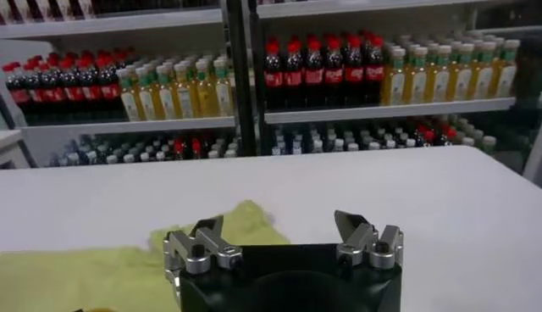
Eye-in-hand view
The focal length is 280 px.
Between the T-shirt @ (x=111, y=266) and the surface at (x=312, y=210), the object deeper in the scene is the surface at (x=312, y=210).
From the lens, the surface at (x=484, y=150) is about one hundred five centimetres away.
The range from the camera to the surface at (x=373, y=216) is thirty-eight centimetres.
Looking through the camera, the surface at (x=322, y=106) is about one hundred four centimetres away.
From the camera's viewpoint, the closer of the surface at (x=309, y=17) and the surface at (x=107, y=205) is the surface at (x=107, y=205).
The range from the camera to the surface at (x=218, y=30) is one hundred twenty-two centimetres.
